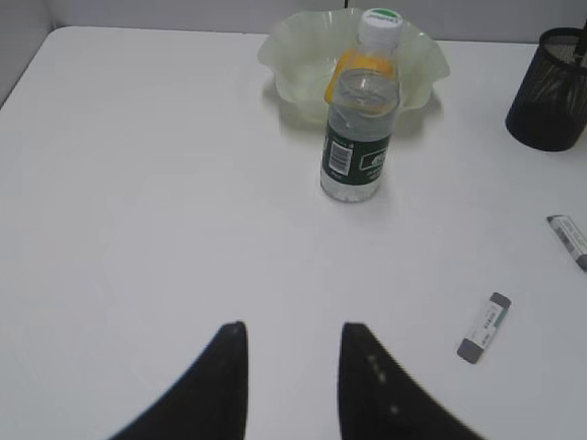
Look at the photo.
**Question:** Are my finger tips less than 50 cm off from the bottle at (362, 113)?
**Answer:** Yes

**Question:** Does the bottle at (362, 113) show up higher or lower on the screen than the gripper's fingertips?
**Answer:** Higher

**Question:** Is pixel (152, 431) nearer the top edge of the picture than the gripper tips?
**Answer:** No

